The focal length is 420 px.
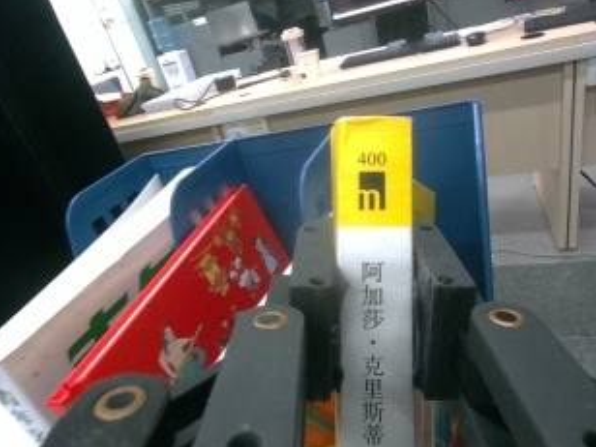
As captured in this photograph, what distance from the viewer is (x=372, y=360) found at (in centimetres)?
8.6

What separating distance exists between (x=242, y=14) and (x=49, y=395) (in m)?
4.74

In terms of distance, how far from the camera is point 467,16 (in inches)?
68.68

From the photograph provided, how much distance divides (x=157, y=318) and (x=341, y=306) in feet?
0.45

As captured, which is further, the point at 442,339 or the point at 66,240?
the point at 66,240

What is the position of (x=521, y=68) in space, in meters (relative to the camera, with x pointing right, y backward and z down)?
(0.659, -1.190, -0.457)

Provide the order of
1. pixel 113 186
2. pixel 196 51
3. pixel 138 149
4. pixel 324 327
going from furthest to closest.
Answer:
pixel 196 51 → pixel 138 149 → pixel 113 186 → pixel 324 327

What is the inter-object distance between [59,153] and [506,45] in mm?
1455

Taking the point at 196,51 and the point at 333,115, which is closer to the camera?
the point at 333,115

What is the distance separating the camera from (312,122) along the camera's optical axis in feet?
4.84

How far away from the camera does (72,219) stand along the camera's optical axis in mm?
281

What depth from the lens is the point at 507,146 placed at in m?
1.34

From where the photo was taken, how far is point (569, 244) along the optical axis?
1454 millimetres

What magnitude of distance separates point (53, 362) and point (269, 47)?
461.5cm

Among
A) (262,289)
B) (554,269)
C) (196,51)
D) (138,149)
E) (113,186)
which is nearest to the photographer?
(262,289)

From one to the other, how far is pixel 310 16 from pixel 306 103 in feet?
9.78

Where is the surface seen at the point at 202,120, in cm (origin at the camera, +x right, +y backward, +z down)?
(-35.3, -159.4, -38.2)

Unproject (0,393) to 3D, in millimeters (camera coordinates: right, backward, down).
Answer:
(-112, -166, 64)

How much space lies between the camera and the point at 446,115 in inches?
9.70

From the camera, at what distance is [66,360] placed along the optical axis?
0.18m

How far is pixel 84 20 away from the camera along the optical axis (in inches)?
160.35

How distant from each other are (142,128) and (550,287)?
1601mm

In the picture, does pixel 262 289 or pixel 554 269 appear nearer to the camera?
pixel 262 289
